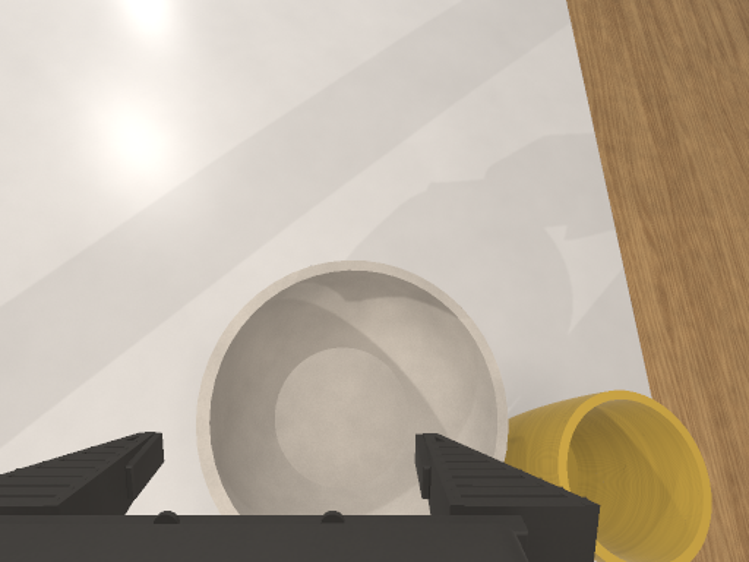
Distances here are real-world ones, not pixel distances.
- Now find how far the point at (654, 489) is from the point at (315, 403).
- 0.17 m.
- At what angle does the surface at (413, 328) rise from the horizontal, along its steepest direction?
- 65 degrees.
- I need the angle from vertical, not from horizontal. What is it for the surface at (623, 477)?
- 4 degrees.
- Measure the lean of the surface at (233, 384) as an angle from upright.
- 19 degrees.
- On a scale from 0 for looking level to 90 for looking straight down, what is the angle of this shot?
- 67 degrees.
